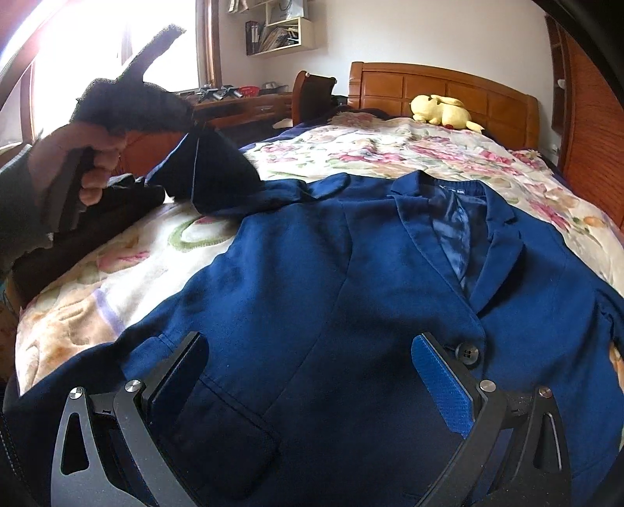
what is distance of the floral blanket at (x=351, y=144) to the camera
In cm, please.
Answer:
Estimated at 75 centimetres.
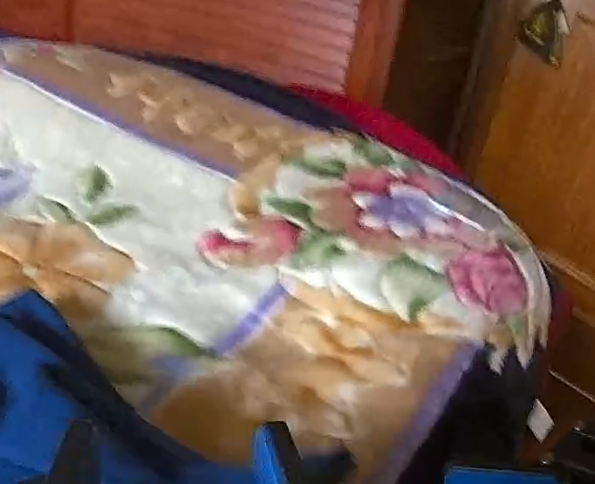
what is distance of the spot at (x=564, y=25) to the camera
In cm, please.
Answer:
Estimated at 98 centimetres.
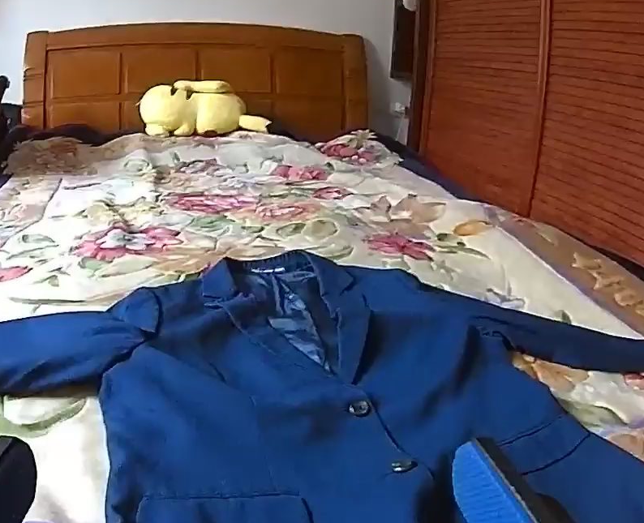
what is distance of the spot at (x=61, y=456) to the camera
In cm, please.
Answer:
Estimated at 36 centimetres.
